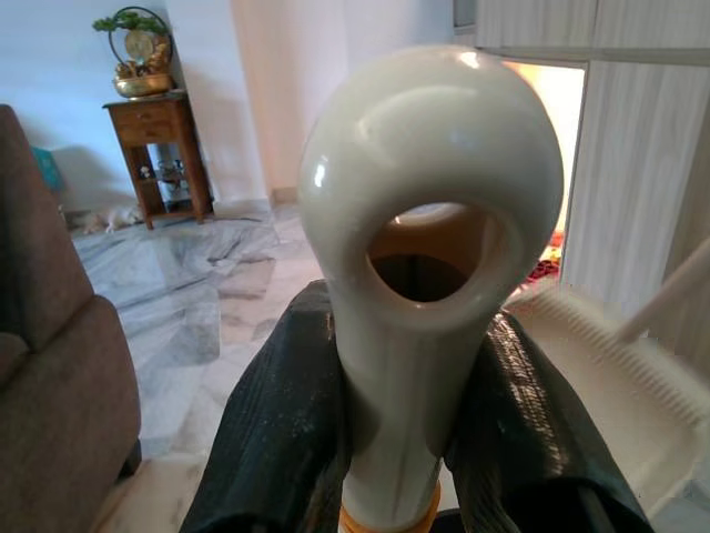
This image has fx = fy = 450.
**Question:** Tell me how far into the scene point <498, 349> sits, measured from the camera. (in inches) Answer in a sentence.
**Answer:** From the viewpoint of this photo, point <498, 349> is 2.8 inches away.

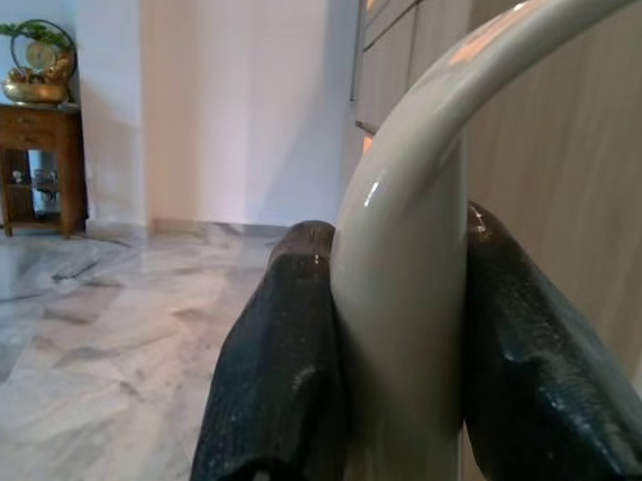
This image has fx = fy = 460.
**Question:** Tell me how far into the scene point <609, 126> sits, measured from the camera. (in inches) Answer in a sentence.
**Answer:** From the viewpoint of this photo, point <609, 126> is 28.8 inches away.

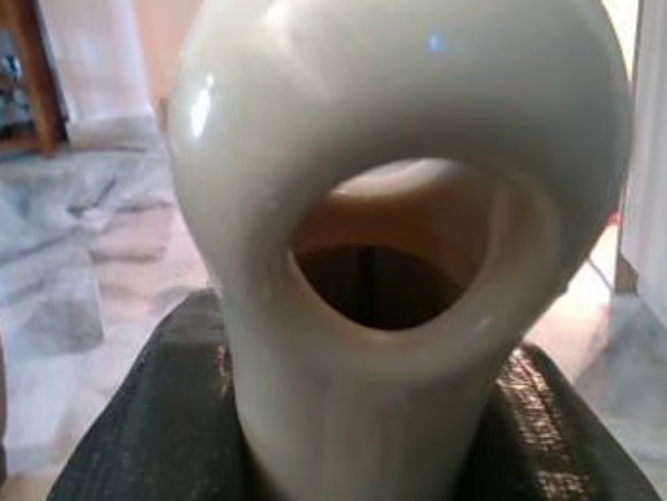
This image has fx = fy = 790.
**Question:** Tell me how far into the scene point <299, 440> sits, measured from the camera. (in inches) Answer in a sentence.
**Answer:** From the viewpoint of this photo, point <299, 440> is 2.5 inches away.

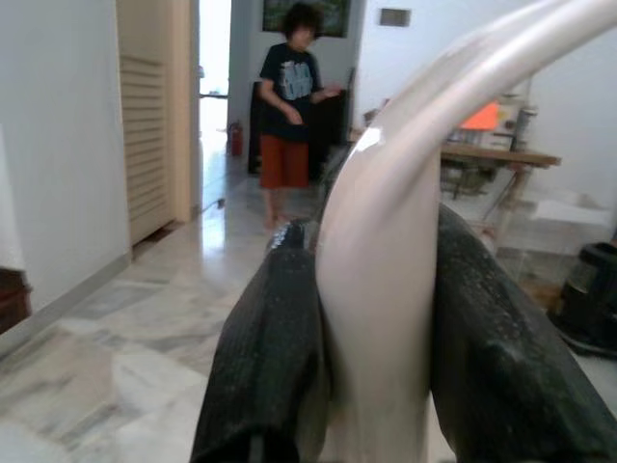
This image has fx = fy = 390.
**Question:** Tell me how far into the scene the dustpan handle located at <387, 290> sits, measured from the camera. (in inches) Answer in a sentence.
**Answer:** From the viewpoint of this photo, the dustpan handle located at <387, 290> is 2.4 inches away.

